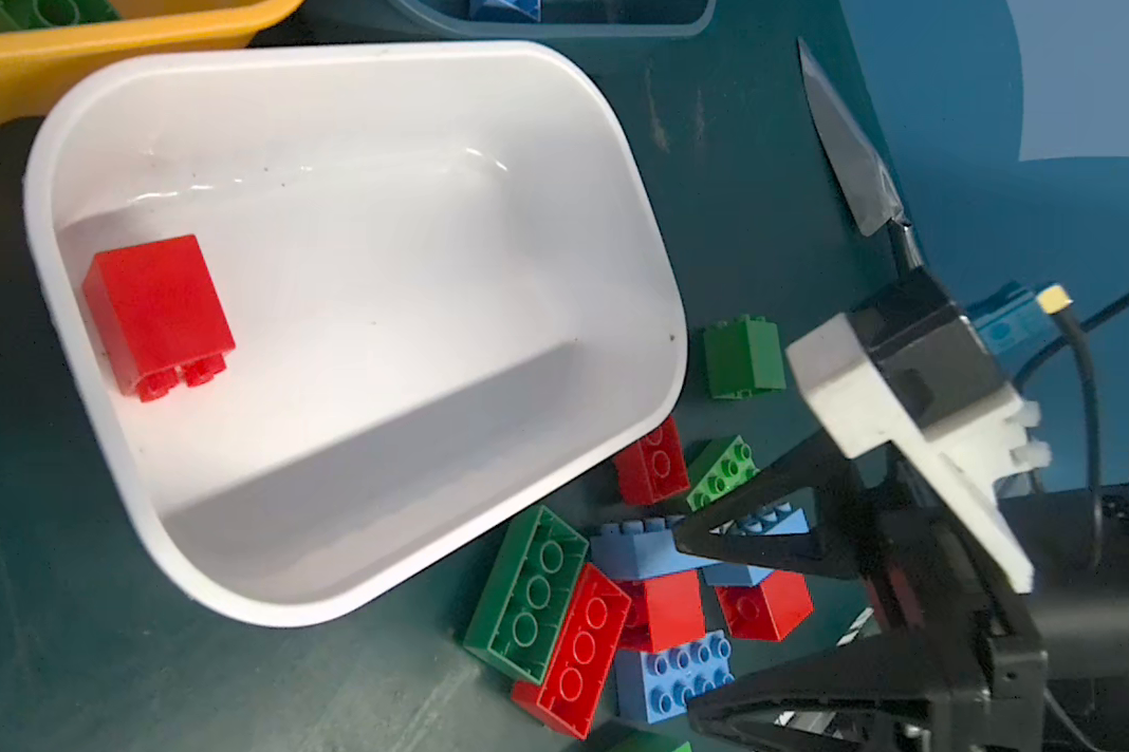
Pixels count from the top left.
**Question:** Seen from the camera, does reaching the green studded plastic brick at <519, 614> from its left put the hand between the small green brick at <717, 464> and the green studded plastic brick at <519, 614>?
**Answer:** no

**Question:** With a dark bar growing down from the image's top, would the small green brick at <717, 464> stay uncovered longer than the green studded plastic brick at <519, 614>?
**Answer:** no

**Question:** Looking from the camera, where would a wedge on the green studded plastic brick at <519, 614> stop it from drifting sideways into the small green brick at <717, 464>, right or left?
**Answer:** right

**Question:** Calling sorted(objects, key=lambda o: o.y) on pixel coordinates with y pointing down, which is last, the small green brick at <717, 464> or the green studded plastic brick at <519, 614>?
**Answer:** the green studded plastic brick

